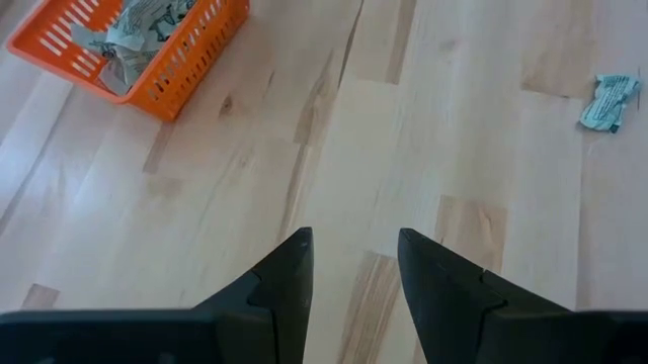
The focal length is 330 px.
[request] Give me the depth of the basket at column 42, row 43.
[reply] The depth is 237 mm.
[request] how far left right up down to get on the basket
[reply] I'd say 219 mm to the left and 72 mm up.
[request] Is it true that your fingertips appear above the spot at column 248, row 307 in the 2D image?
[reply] Yes.
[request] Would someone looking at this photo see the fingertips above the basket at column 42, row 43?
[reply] No.
